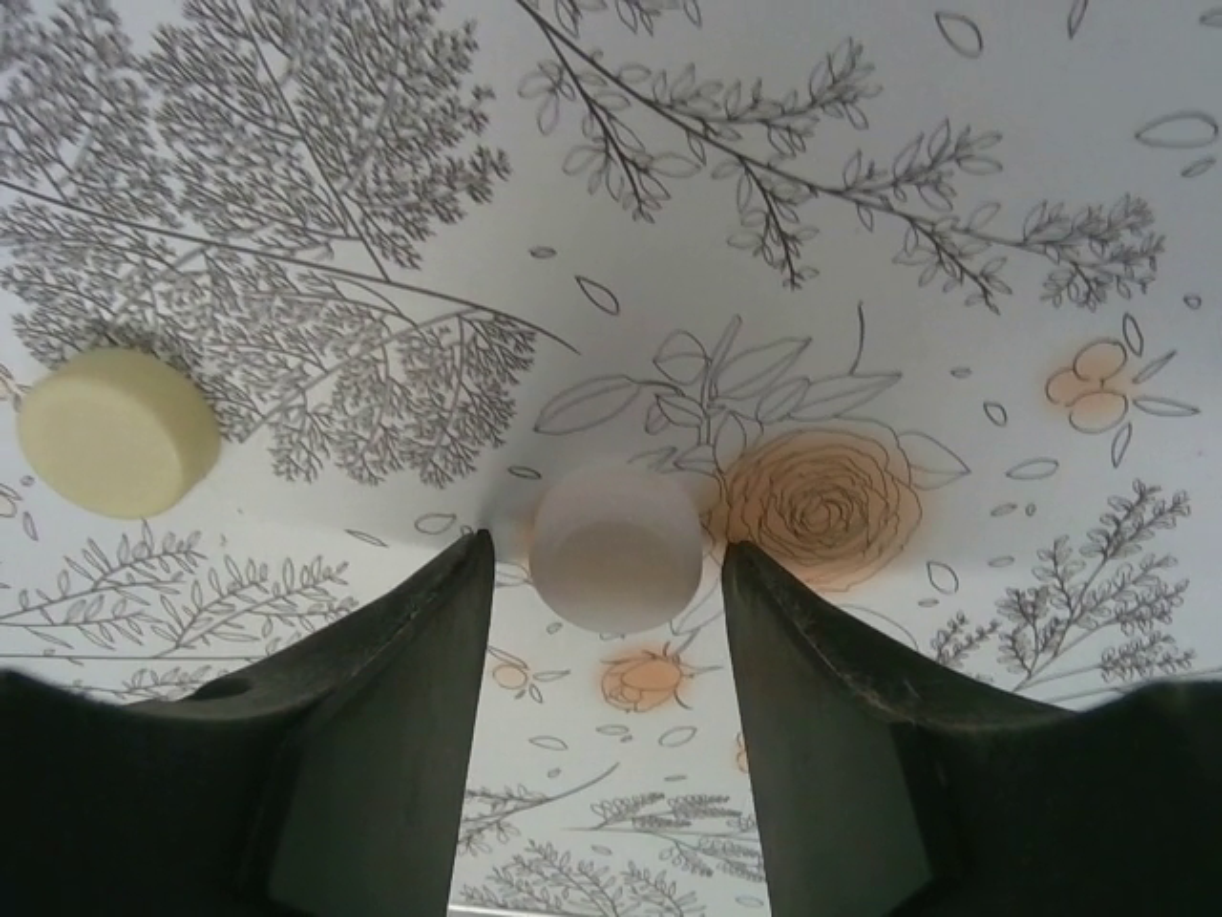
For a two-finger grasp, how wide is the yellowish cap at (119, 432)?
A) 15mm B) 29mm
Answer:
B)
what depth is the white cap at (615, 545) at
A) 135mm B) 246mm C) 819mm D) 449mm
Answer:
A)
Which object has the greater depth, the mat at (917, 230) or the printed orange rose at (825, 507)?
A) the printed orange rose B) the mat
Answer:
A)
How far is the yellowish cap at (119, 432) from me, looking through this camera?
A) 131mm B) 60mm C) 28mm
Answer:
A)
